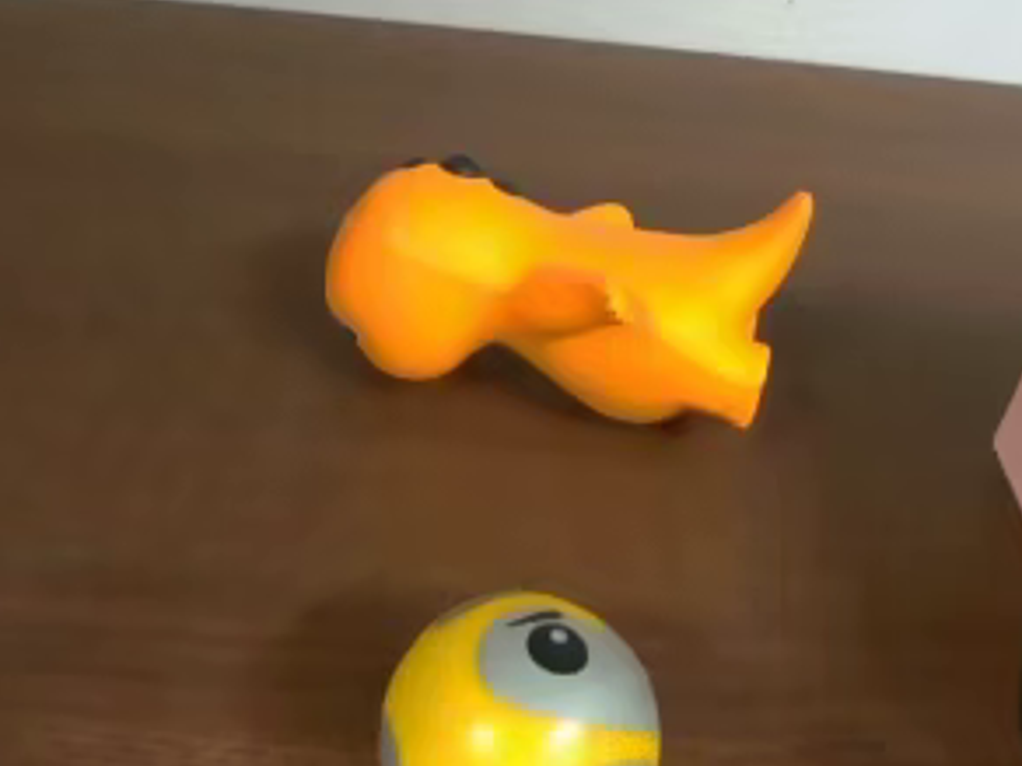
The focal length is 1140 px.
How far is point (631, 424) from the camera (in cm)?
36.2
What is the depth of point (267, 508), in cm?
31.8
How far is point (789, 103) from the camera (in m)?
0.573
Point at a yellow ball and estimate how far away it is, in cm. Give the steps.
Pixel: (519, 725)
Opposite edges: (383, 731), (659, 731)
Size in pixels = 659 − 383 = 276 px
Actual size ≈ 5.6 cm
Depth = focal length × actual size ÷ size in pixels = 1140 × 5.6 ÷ 276 = 23.1 cm
